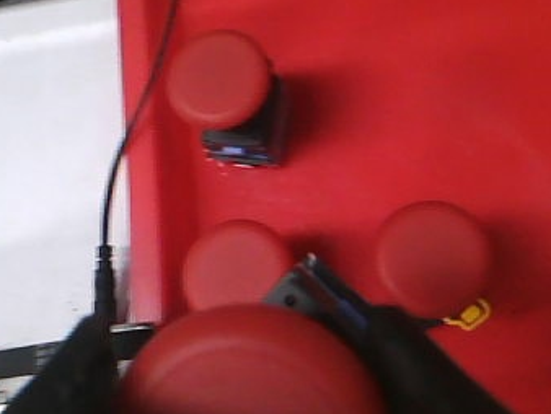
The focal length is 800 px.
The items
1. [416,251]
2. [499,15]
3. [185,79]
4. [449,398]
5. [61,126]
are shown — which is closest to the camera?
[449,398]

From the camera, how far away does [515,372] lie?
323 mm

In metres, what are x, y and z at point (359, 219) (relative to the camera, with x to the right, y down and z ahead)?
(0.035, 0.005, 0.343)

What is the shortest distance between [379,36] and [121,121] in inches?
4.92

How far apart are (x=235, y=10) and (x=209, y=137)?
0.268 ft

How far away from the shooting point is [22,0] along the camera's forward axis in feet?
1.290

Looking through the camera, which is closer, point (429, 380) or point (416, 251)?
point (429, 380)

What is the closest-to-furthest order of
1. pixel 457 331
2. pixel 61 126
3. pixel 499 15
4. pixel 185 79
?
pixel 185 79
pixel 457 331
pixel 499 15
pixel 61 126

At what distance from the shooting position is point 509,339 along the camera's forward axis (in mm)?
326

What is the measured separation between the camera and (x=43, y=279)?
36.2 centimetres

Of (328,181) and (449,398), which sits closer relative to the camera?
(449,398)

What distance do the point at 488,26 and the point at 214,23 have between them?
0.123 m

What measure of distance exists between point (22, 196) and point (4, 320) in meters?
0.057

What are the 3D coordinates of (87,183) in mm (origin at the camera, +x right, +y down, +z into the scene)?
(-87, -11, 369)

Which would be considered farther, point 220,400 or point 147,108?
point 147,108

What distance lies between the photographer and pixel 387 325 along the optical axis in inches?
4.25

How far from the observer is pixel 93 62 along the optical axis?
1.247 feet

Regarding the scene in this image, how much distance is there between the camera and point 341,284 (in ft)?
0.397

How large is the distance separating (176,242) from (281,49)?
10.2 centimetres

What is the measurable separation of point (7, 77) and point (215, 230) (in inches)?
6.70

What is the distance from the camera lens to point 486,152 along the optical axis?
13.41 inches

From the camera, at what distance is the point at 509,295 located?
0.329 meters

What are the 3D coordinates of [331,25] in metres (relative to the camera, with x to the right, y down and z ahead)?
(0.026, -0.083, 0.363)
